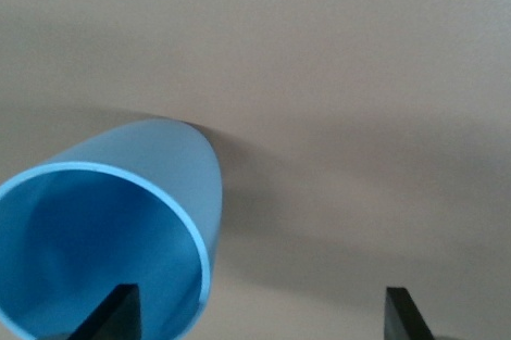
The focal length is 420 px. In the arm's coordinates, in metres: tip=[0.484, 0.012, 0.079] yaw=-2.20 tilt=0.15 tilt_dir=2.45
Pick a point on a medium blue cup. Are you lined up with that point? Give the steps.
Medium blue cup: at (107, 241)
Going straight down, the gripper lands at: (275, 207)
Error right in the picture ≈ -0.078 m
Error up in the picture ≈ 0.005 m, ignoring height (the point only appears below the landing spot because of the viewpoint)
Picture right, in the arm's axes = (cos(yaw), sin(yaw)) = (cos(-2.20), sin(-2.20)) = (-0.589, -0.808)
Picture up, in the arm's axes = (-sin(yaw), cos(yaw)) = (0.808, -0.589)
Move = error right × picture right + error up × picture up = -0.078 × (-0.589, -0.808) + 0.005 × (0.808, -0.589) = (0.050, 0.060) m
New position = tip + move = (0.484, 0.012) + (0.050, 0.060) = (0.534, 0.072) m
Distance to move = √(0.050² + 0.060²) = 0.078 m
Lined up (within 0.02 m)? 0.078 ≥ 0.02, so no
